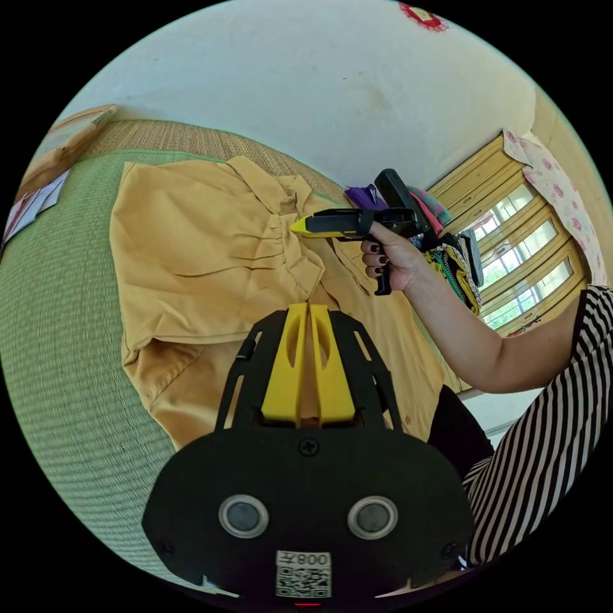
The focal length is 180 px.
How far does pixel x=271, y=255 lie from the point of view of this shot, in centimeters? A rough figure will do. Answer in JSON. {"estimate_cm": 29}
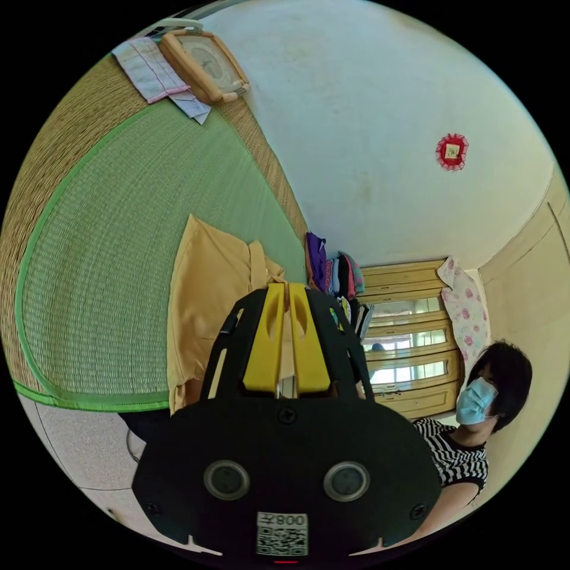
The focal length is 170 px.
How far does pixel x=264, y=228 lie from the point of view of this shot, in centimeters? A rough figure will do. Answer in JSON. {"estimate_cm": 68}
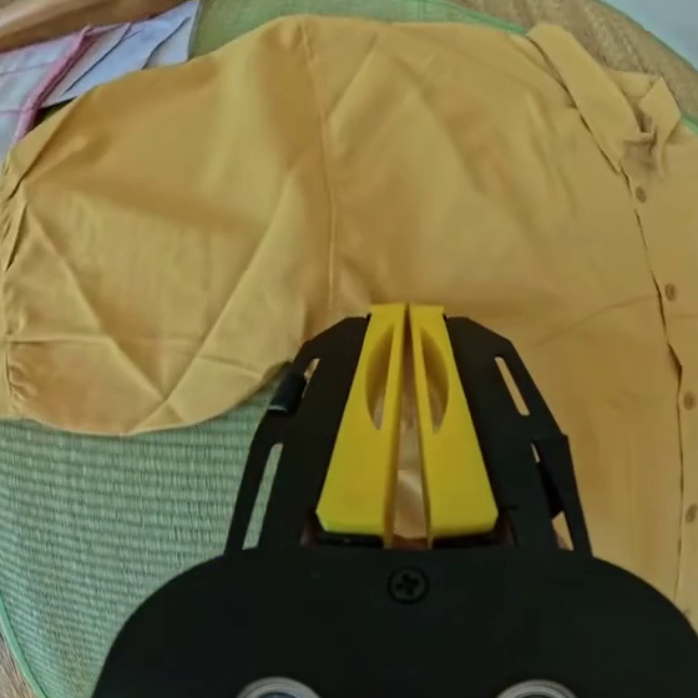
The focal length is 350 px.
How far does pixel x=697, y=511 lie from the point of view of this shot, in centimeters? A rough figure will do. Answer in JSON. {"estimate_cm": 23}
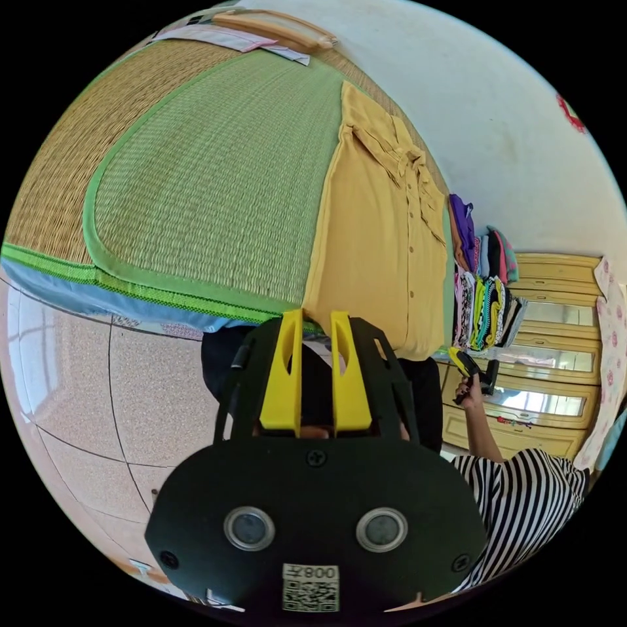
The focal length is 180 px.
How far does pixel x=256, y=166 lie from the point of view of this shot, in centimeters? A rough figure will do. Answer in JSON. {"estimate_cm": 20}
